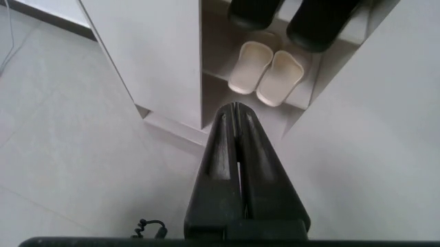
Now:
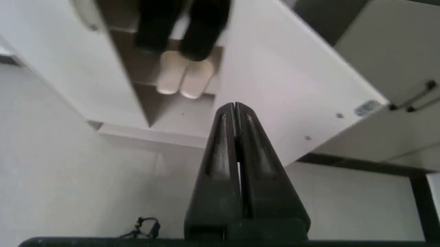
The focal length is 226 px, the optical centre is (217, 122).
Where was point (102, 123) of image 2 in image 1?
[150, 112]
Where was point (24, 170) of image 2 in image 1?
[63, 143]
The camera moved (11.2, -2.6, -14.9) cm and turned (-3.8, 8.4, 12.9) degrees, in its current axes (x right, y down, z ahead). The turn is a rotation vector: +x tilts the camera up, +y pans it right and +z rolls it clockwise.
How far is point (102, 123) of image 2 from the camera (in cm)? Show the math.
Same point in image 1: (150, 112)
Lens distortion: small
Corrected for the turn = (150, 112) rotated by (3.8, -8.4, -12.9) degrees = (110, 116)
Parallax in x = 110 - 102 = 8 px, too small to triangulate
Estimated depth ≈ 108.8 cm
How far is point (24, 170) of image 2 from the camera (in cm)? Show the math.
Same point in image 1: (63, 143)
Lens distortion: small
Corrected for the turn = (63, 143) rotated by (3.8, -8.4, -12.9) degrees = (19, 171)
Parallax in x = 19 - 24 = -5 px, too small to triangulate
Estimated depth ≈ 98.6 cm
